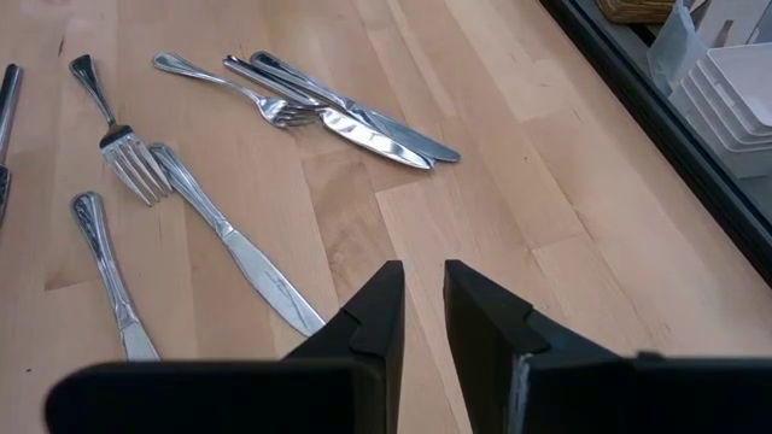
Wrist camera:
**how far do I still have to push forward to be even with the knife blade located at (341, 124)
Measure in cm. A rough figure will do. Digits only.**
24

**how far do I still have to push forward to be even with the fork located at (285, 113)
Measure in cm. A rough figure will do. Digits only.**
25

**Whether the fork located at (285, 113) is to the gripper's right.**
nope

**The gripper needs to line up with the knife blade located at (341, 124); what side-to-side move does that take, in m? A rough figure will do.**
0.05 left

